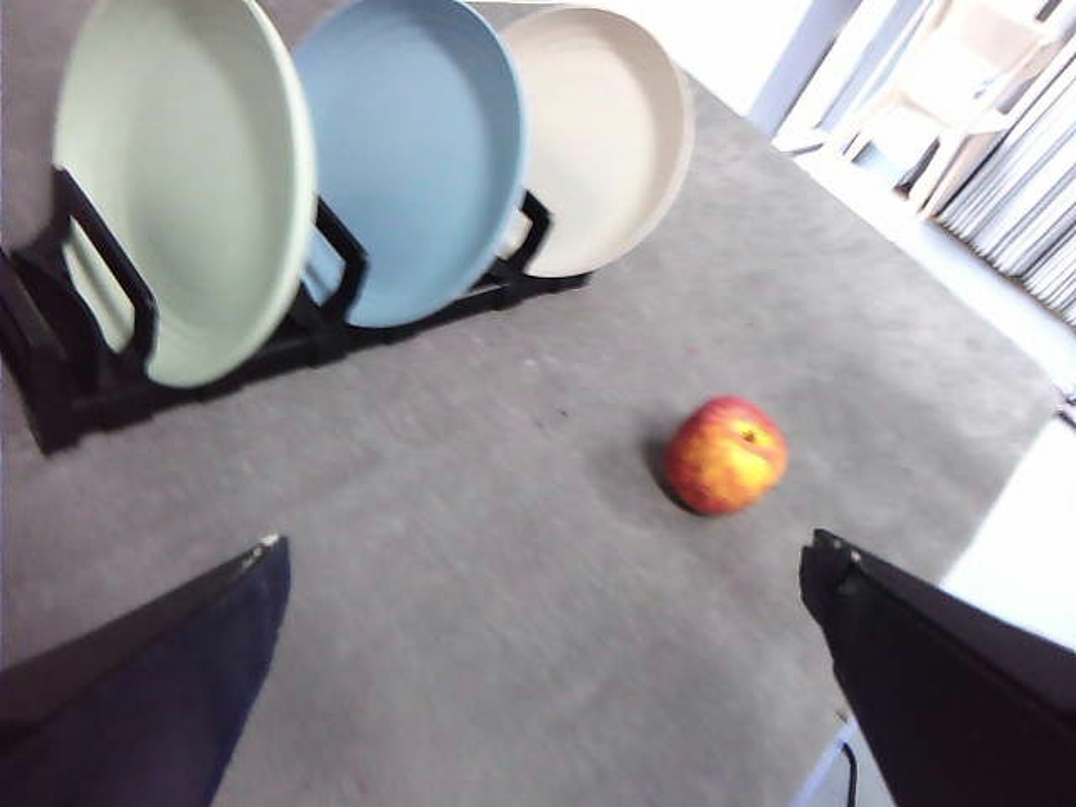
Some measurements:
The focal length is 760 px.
Query: Which is at a greater distance from the camera, the green plate seen at (184, 175) or the apple seen at (728, 456)?
Result: apple
Query: How wide must the gripper open to fit around the apple seen at (728, 456)? In centimetres, please.
Result: 7.9
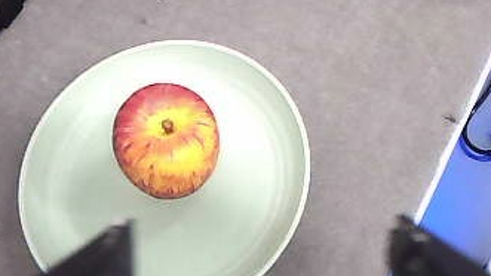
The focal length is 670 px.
Query: Which is at a greater distance from the camera, the plate seen at (252, 177) or the apple seen at (166, 138)?
Result: plate
